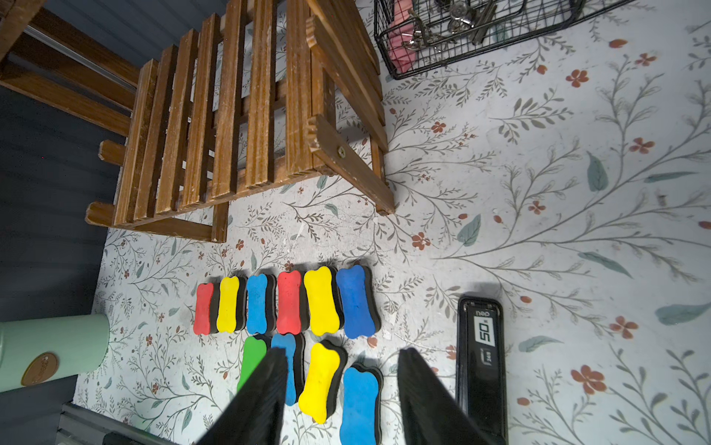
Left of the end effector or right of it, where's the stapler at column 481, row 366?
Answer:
right
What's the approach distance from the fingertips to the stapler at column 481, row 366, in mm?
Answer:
64
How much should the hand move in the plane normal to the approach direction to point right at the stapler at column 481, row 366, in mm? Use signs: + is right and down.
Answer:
107, 96
